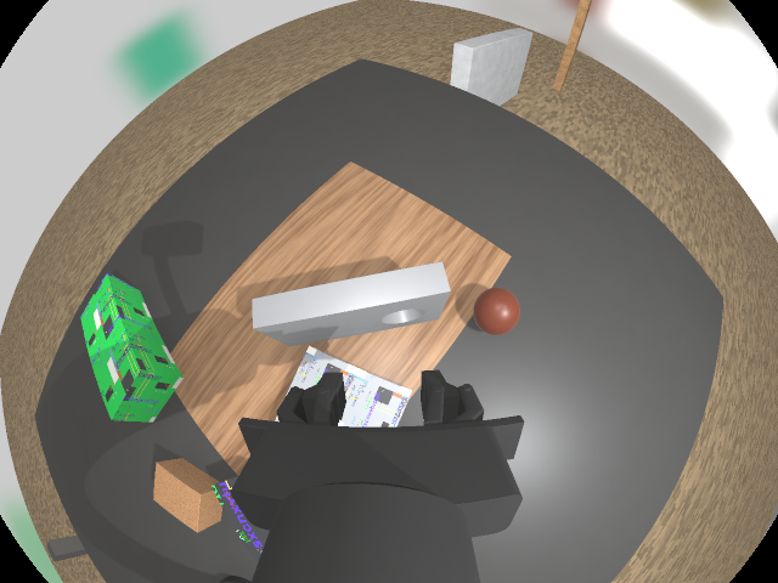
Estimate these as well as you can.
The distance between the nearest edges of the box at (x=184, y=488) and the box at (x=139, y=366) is 0.081 m.
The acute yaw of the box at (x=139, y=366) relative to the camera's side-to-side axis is 40°.
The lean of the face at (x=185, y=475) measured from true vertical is 1°.
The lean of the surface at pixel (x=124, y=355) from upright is 90°.
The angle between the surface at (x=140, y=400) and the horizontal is 90°.
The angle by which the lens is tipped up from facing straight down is 21°.
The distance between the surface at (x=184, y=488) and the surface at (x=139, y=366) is 0.165 m.
